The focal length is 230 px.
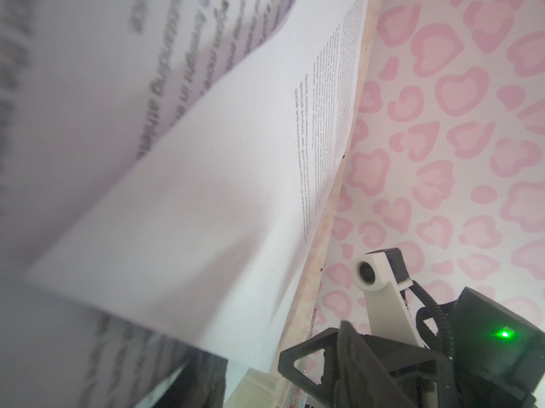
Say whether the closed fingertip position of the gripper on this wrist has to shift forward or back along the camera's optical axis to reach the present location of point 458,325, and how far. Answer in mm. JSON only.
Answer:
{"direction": "forward", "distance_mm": 121}

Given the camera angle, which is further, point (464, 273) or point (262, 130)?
point (464, 273)

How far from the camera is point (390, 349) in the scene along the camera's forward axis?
0.182m

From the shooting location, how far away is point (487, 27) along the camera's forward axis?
338 mm

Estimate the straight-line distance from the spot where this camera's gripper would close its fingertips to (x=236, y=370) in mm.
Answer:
56

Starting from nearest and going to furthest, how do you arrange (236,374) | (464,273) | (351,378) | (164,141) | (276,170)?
(164,141) < (351,378) < (276,170) < (236,374) < (464,273)

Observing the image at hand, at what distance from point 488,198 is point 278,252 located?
18.06 inches

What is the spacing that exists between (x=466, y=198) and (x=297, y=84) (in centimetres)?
46.1

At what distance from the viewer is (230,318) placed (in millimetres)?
101

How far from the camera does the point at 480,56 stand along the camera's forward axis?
0.349m

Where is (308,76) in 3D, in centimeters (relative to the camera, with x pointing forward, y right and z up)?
(11.2, 1.8, 5.9)

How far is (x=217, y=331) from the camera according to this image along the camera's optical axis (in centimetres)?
9.2

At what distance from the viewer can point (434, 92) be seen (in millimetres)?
384

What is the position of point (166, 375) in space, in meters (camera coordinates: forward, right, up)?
(0.074, -0.033, -0.051)

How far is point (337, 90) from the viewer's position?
0.574ft

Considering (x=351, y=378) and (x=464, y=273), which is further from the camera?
(x=464, y=273)

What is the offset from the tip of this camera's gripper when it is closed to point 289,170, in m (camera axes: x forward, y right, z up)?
(0.024, 0.006, 0.067)

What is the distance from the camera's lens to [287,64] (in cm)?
8.9

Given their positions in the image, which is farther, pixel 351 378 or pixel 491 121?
pixel 491 121

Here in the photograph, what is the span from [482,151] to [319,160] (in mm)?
389

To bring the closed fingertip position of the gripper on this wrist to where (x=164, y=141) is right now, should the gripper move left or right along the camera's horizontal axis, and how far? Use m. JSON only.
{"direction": "left", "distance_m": 0.027}

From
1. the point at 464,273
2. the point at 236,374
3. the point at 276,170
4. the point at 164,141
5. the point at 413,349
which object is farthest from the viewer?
the point at 464,273

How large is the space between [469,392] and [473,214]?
313 millimetres

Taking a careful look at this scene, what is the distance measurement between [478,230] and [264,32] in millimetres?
520

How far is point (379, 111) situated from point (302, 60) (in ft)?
1.274

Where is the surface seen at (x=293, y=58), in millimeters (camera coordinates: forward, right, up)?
(93, 9, 55)

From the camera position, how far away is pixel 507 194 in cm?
37.9
